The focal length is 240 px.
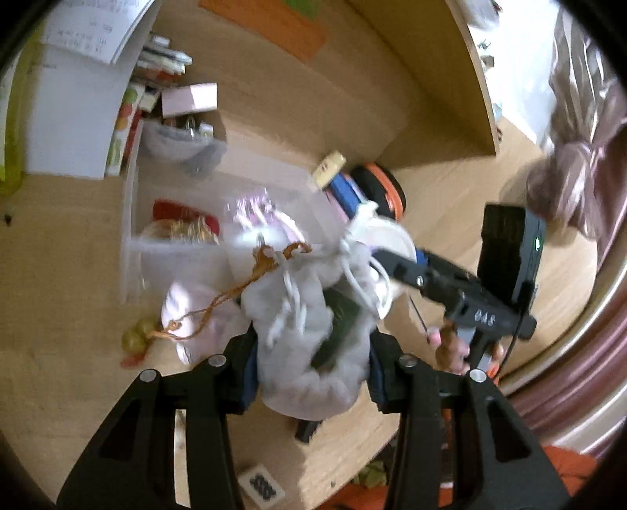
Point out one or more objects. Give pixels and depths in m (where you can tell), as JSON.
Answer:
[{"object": "orange cord", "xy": [220, 302]}, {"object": "white drawstring pouch", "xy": [310, 337], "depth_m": 0.088}, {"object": "clear plastic bin", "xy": [133, 220]}]

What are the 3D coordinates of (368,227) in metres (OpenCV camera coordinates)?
(0.040, -0.019, 0.172)

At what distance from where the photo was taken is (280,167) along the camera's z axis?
32.1cm

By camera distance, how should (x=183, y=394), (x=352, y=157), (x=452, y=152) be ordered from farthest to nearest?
(x=352, y=157)
(x=452, y=152)
(x=183, y=394)

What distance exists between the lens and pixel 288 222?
1.043 ft

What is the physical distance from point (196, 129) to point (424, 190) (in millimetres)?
464

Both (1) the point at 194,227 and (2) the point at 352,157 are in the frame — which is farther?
(2) the point at 352,157

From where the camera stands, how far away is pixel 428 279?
15.8 centimetres

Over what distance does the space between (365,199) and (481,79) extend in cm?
33.8

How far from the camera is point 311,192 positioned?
350 mm

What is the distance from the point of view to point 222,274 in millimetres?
190

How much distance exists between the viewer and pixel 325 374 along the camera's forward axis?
0.284ft

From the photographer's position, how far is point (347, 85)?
1.205 feet

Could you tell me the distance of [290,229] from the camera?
31.6 cm

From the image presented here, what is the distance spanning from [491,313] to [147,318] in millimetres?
256

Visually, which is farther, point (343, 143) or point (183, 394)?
point (343, 143)

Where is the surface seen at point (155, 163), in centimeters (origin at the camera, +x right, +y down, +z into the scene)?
(-18.3, -10.5, 22.2)

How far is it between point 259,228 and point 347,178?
0.986 ft
